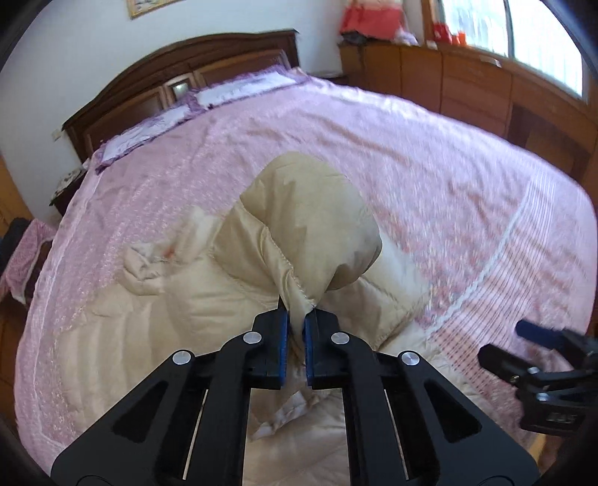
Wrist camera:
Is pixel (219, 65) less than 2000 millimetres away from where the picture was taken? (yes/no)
yes

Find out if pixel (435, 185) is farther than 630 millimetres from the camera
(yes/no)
no

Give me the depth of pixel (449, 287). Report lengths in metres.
0.208 metres, roughly.

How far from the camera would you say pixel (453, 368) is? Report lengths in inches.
5.8 inches, roughly.

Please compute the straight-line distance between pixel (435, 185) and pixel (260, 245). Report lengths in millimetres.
My estimate is 349 millimetres.

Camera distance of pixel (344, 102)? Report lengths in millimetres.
789 millimetres from the camera.

